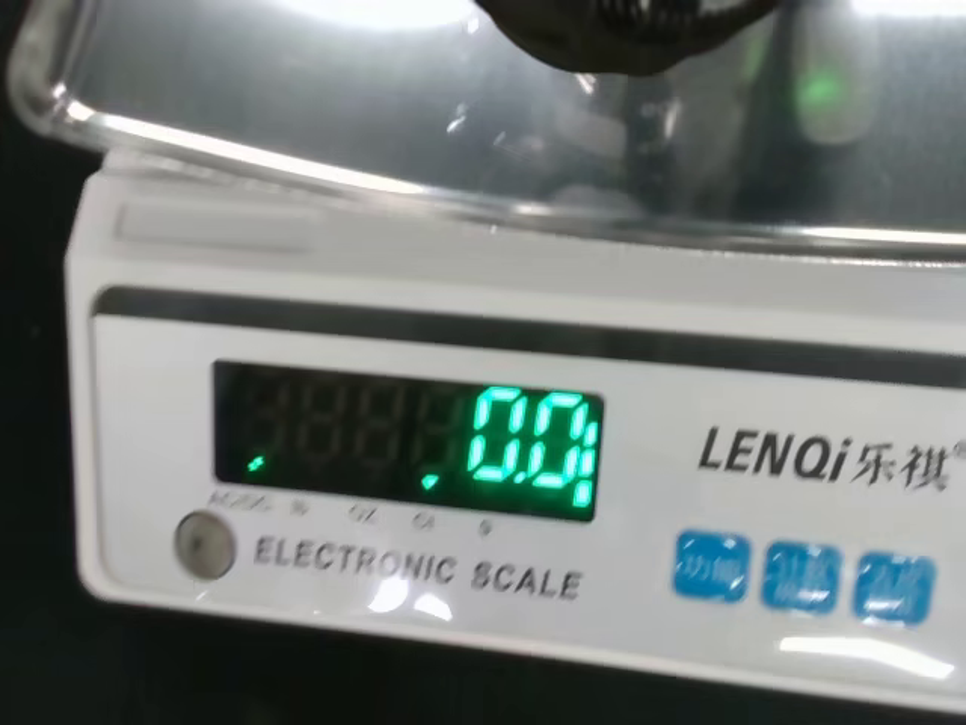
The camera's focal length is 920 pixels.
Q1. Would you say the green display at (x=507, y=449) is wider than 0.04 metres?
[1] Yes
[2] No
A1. [2]

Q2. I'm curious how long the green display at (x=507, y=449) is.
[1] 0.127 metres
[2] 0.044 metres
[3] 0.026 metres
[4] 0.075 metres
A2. [4]

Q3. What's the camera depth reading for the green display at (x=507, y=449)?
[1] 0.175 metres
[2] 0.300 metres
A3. [1]

